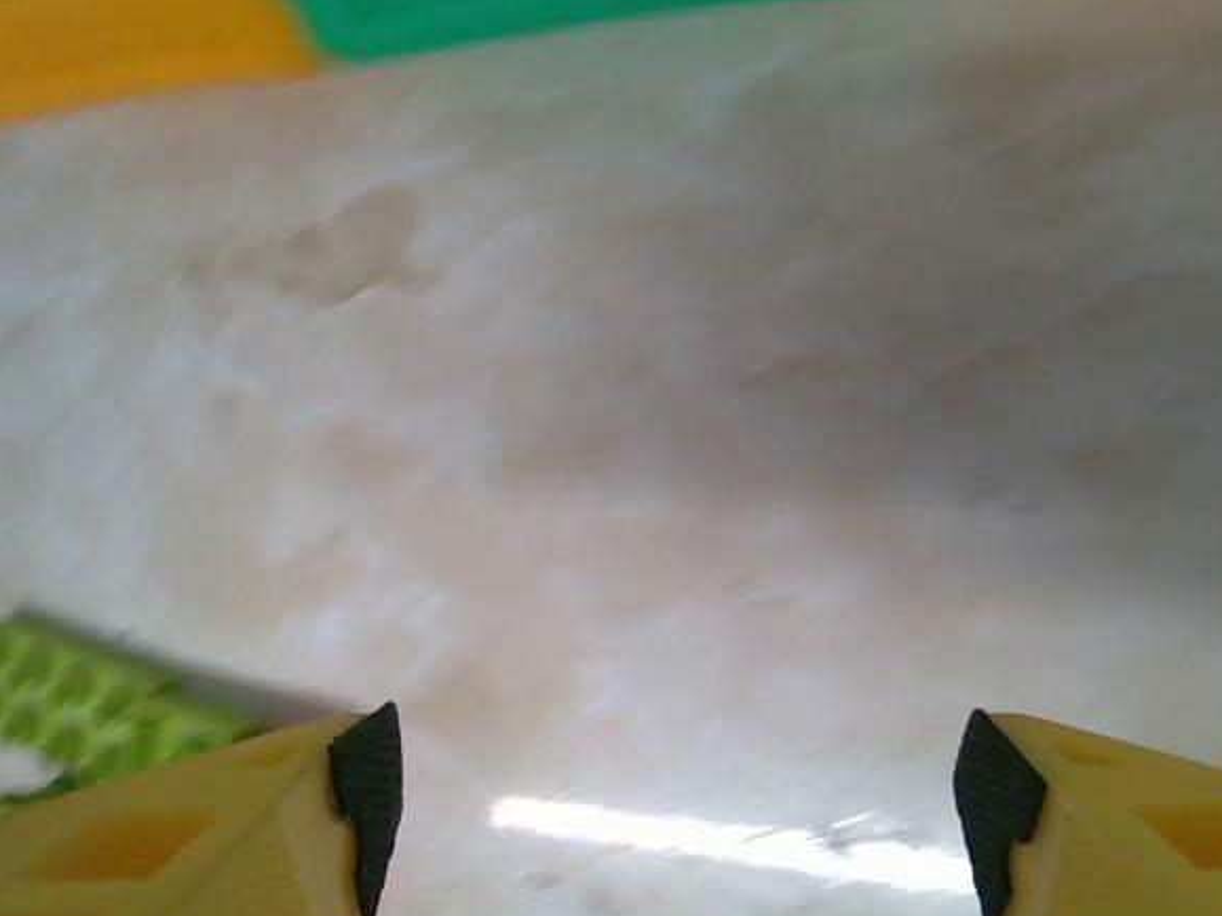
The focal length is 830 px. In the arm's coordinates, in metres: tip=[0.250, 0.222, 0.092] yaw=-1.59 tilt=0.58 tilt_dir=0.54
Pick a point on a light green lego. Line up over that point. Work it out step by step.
Light green lego: at (91, 703)
Going straight down, the gripper lands at: (805, 624)
Error right in the image ≈ -0.187 m
Error up in the image ≈ -0.030 m
Image right, in the arm's axes = (cos(yaw), sin(yaw)) = (cos(-1.59), sin(-1.59)) = (-0.019, -1.000)
Image up, in the arm's axes = (-sin(yaw), cos(yaw)) = (1.000, -0.019)
Move = error right * image right + error up * image up = -0.187 * (-0.019, -1.000) + (-0.030) * (1.000, -0.019) = (-0.026, 0.188) m
New position = tip + move = (0.250, 0.222) + (-0.026, 0.188) = (0.224, 0.410) m
Length of the move = sqrt((-0.026)^2 + 0.188^2) = 0.190 m
Already lined up (within 0.02 m)? 0.190 >= 0.02, so no
